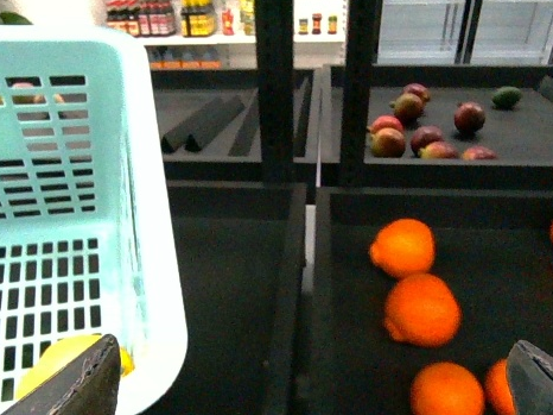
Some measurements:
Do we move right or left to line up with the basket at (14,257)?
left

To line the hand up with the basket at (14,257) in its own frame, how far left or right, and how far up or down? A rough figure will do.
left by 25 centimetres, down by 16 centimetres

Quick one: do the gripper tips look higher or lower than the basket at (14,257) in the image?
lower

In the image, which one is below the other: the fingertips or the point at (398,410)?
the point at (398,410)

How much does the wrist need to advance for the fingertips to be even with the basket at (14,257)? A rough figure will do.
about 30 centimetres

